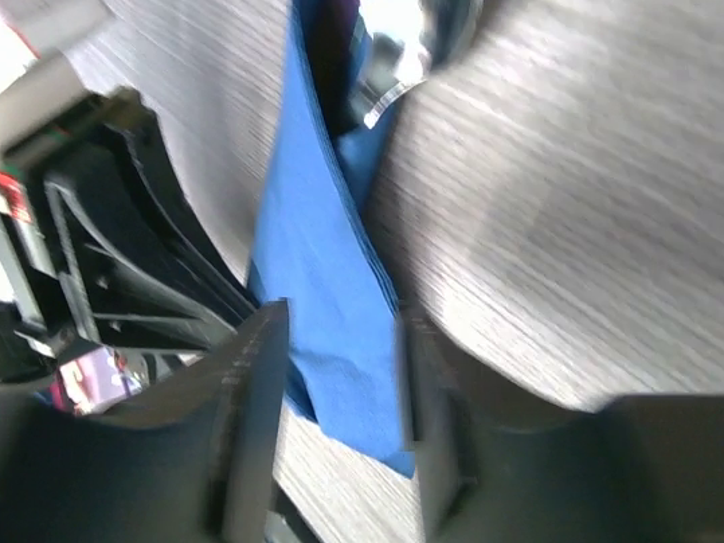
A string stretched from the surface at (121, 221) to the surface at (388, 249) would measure 9.9 cm.
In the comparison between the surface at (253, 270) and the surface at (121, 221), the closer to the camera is the surface at (121, 221).
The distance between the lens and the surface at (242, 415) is 8.8 cm.
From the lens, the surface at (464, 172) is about 15.1 cm away.
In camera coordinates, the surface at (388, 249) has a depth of 18.7 cm.
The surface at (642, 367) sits 13.4 cm from the camera.
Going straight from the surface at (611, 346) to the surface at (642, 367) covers 0.9 cm.
